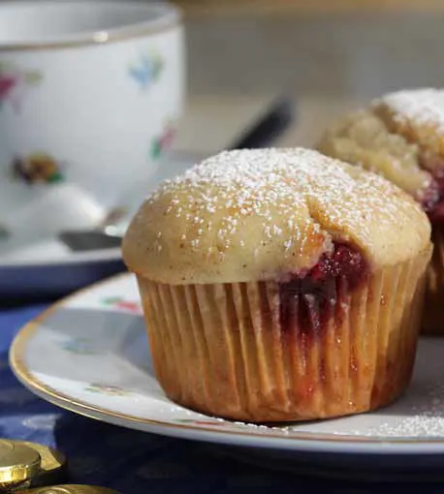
width of the muffin at 280,285: 68 mm
the pleated paper cupcake wrapper at 287,359 overall length: 59 mm
estimated depth of the metal spoon at 246,140: 565 mm
camera depth of the muffin at 280,285: 365 mm
the pleated paper cupcake wrapper at 287,359 z distance from camera: 375 mm
